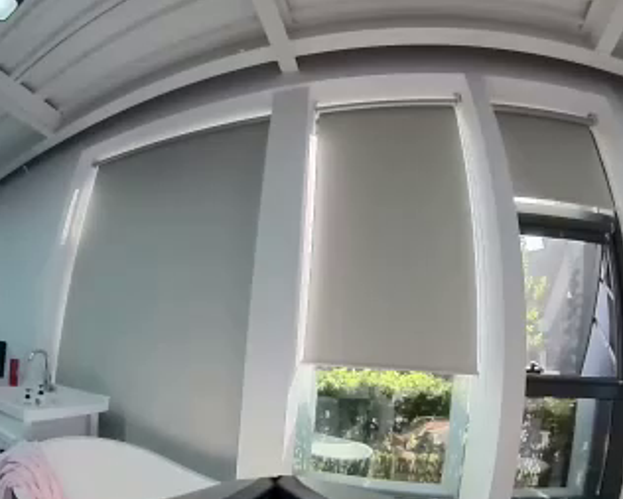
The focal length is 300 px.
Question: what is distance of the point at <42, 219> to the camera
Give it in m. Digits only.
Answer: 1.924

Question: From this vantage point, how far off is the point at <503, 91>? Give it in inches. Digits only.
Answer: 59.5

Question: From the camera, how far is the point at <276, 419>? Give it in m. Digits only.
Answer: 1.043

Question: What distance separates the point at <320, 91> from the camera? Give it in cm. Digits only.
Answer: 168.9

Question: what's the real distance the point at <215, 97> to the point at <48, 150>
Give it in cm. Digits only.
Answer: 190.2

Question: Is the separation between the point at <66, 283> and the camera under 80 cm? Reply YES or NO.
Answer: NO.

